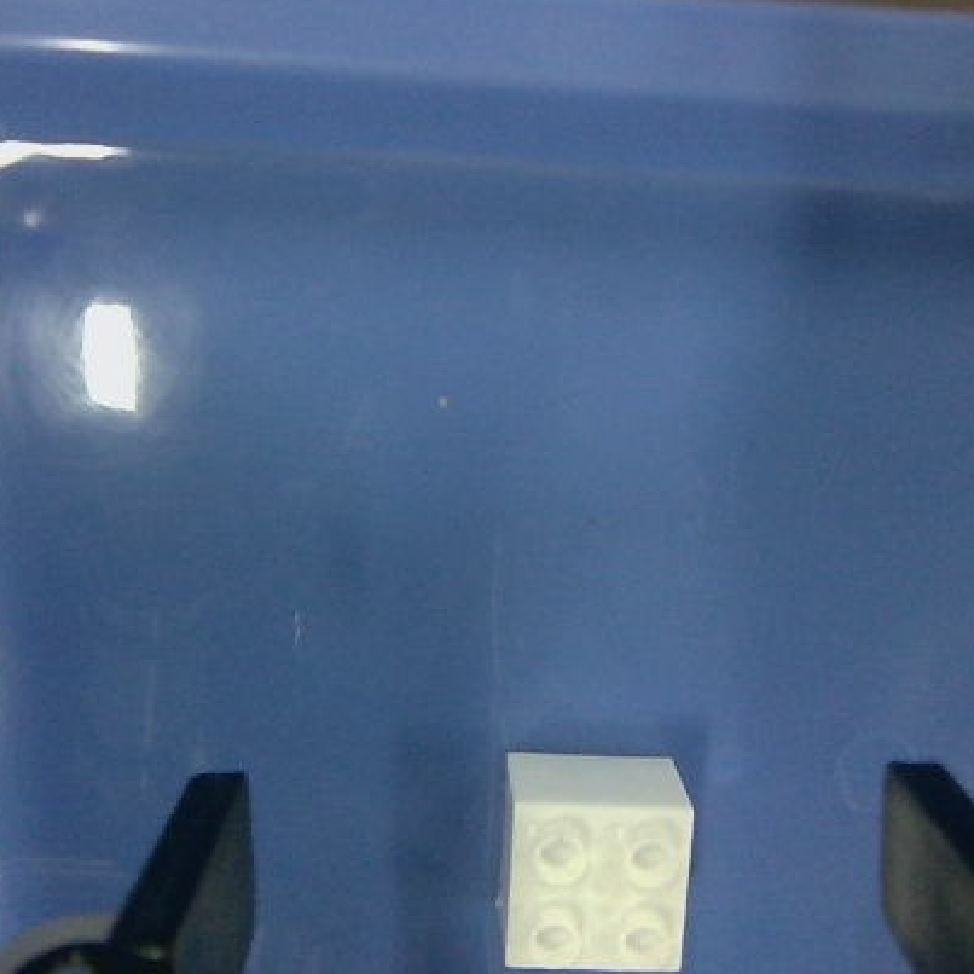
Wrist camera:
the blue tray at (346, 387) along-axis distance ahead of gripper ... 4.7 cm
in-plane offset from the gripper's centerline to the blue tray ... left by 3.5 cm, then up by 5.4 cm
